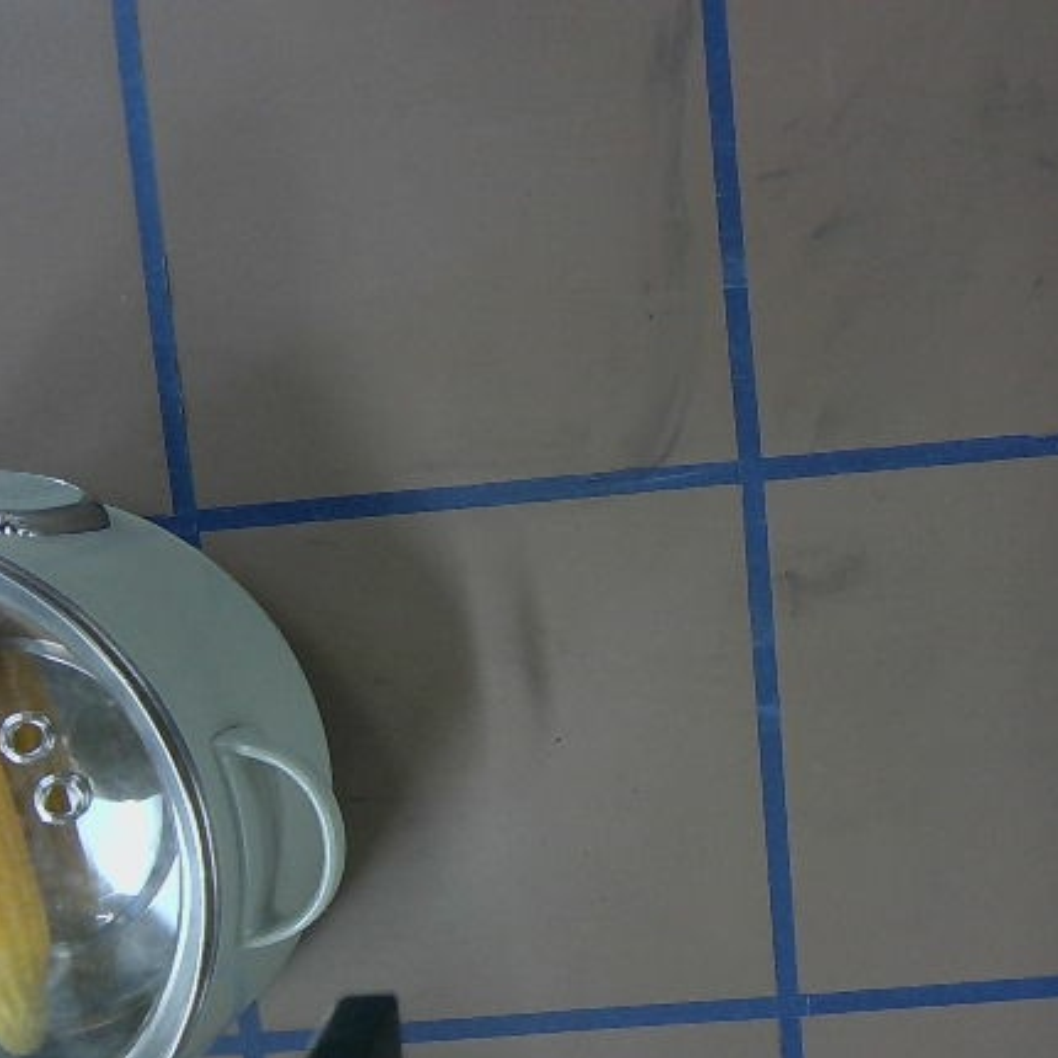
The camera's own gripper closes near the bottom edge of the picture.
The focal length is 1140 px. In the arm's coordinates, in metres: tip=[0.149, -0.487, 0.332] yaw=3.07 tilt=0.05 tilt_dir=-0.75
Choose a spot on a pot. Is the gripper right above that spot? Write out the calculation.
Pot: at (234, 668)
Spot straight below the gripper: (715, 677)
Error right in the picture ≈ -0.168 m
Error up in the picture ≈ 0.019 m
Picture right, in the arm's axes = (cos(yaw), sin(yaw)) = (cos(3.07), sin(3.07)) = (-0.997, 0.072)
Picture up, in the arm's axes = (-sin(yaw), cos(yaw)) = (-0.072, -0.997)
Move = error right × picture right + error up × picture up = -0.168 × (-0.997, 0.072) + 0.019 × (-0.072, -0.997) = (0.166, -0.031) m
Goal = tip + move = (0.149, -0.487) + (0.166, -0.031) = (0.315, -0.518) m
Distance to move = √(0.166² + (-0.031)²) = 0.169 m
Lined up (within 0.02 m)? 0.169 ≥ 0.02, so no
